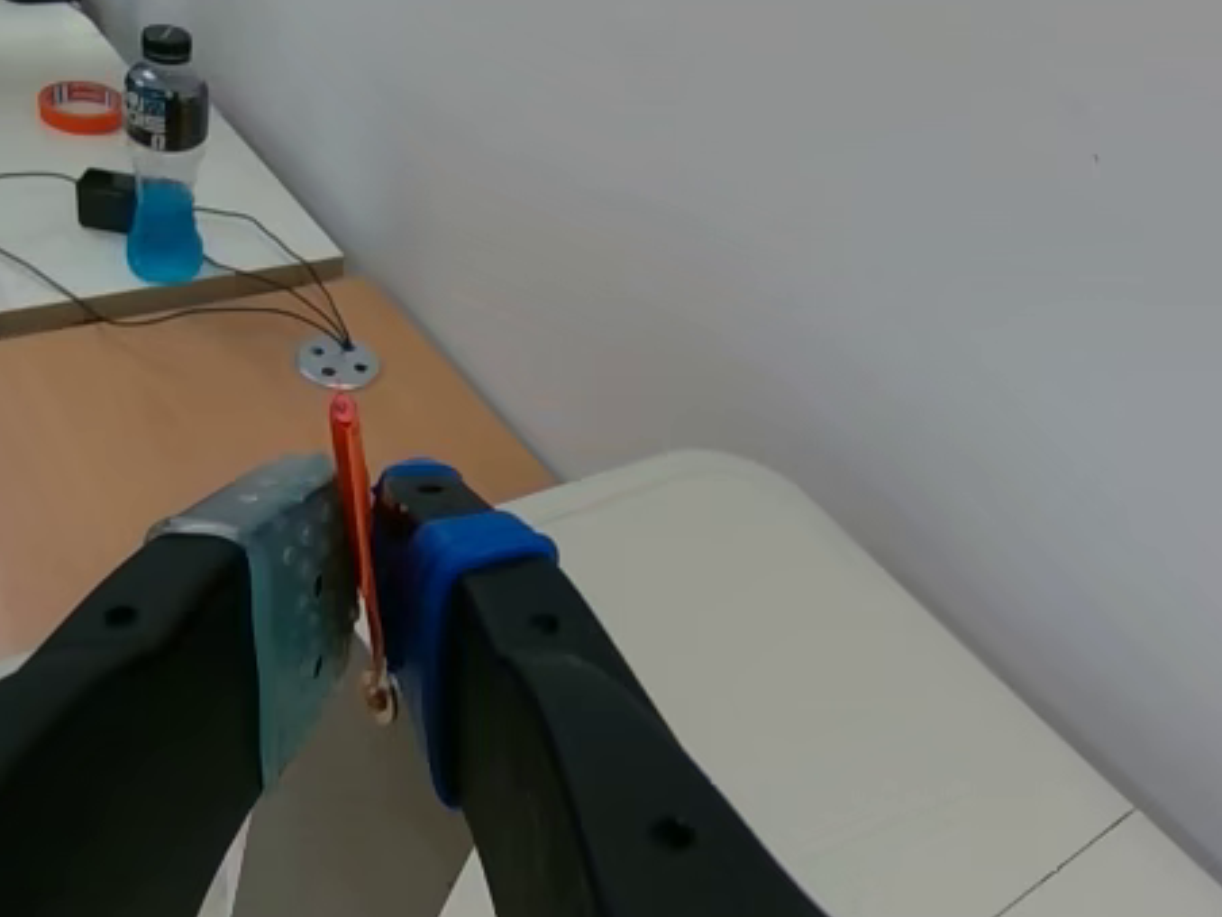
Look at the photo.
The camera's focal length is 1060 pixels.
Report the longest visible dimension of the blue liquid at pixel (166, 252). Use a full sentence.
Tip to tip, the blue liquid at pixel (166, 252) measures about 9.0 centimeters.
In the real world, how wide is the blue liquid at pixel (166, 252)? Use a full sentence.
Side to side, the width of the blue liquid at pixel (166, 252) is about 6.0 centimeters.
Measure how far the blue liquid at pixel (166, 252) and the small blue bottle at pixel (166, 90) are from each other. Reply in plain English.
Straight-line distance, the blue liquid at pixel (166, 252) to the small blue bottle at pixel (166, 90): 16.3 centimeters.
